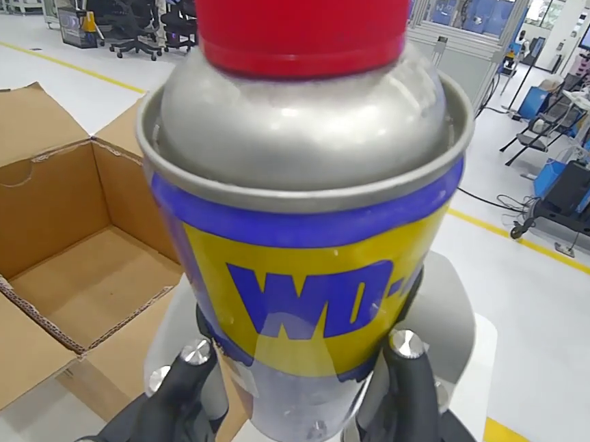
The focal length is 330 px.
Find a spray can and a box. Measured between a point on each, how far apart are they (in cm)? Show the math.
Spray can: at (304, 146), depth ≈ 5.0 cm
Box: at (28, 259), depth ≈ 46.7 cm
Offset across the image ≈ 38.1 cm
Depth offset = 46.7 - 5.0 = 41.7 cm
Distance = sqrt(offset across the image^2 + depth offset^2) = sqrt(38.1^2 + 41.7^2) = 56.5 cm
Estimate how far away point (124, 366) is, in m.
0.235
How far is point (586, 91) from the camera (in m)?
2.225
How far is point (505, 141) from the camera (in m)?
3.646
